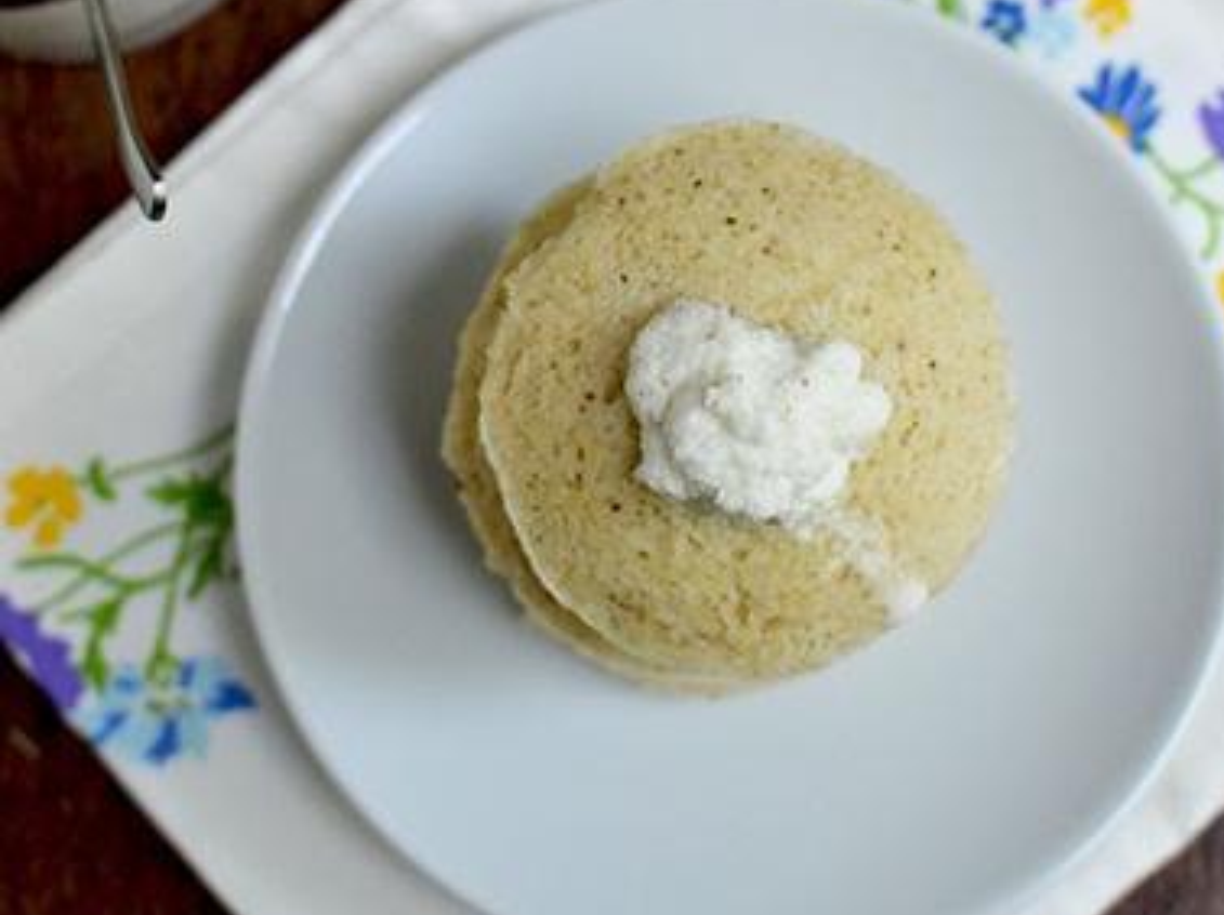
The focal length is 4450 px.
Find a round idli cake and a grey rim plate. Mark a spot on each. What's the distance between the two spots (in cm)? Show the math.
Round idli cake: pixel (797, 355), depth ≈ 65.2 cm
Grey rim plate: pixel (823, 751), depth ≈ 70.2 cm
Gap in the image plane ≈ 6.7 cm
Depth gap = 70.2 − 65.2 = 5.0 cm
Total distance = √(gap in the image plane² + depth gap²) = √(6.7² + 5.0²) = 8.4 cm
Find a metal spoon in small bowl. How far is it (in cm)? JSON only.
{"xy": [108, 47], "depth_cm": 68.5}
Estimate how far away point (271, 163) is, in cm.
72.4
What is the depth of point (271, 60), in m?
0.732
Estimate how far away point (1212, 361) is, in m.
0.706
